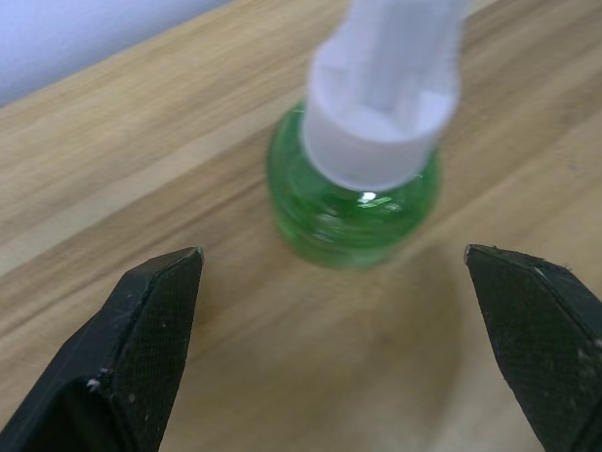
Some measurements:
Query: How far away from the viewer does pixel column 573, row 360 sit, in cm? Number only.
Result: 6.3
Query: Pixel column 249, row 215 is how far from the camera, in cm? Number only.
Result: 13.0
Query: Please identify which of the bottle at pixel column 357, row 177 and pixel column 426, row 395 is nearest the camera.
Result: bottle at pixel column 357, row 177
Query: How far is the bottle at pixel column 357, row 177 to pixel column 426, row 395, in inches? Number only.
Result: 2.9
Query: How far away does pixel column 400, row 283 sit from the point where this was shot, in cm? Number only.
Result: 12.3
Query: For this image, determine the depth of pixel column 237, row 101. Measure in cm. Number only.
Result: 15.0
